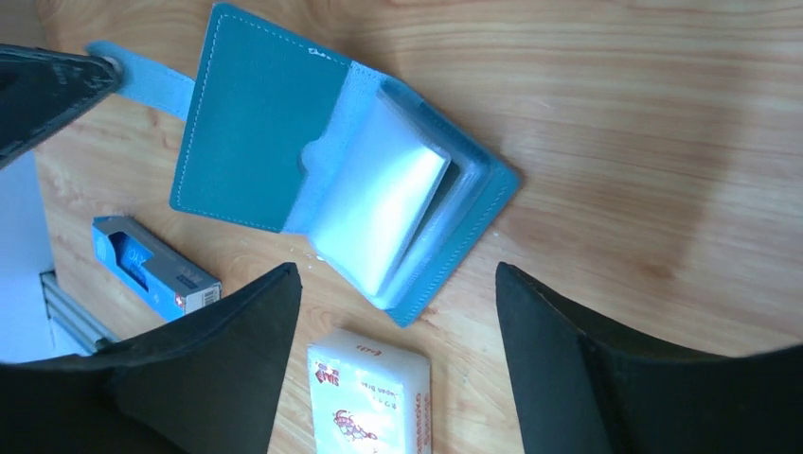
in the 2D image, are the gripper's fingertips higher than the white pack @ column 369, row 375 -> Yes.
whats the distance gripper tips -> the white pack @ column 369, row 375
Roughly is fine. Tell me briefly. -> Close to 83 millimeters.
